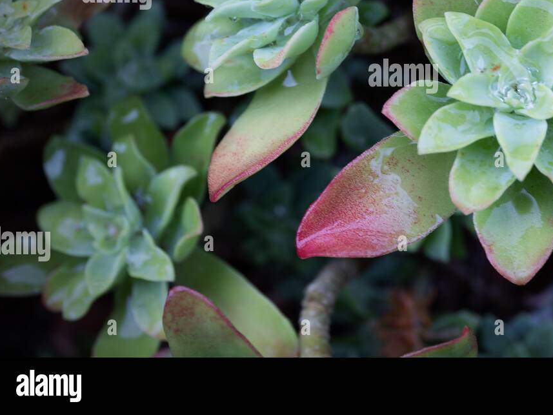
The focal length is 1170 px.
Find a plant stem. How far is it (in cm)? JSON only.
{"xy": [322, 308], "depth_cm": 33.2}
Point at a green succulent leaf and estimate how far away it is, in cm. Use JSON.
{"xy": [239, 304], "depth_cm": 33.0}
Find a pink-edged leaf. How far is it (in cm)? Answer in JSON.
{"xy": [378, 202], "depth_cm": 28.1}
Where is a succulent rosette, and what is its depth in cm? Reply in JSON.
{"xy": [498, 130], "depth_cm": 27.3}
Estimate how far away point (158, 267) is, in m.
0.328
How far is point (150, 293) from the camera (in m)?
0.336
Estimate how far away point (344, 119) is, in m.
0.350
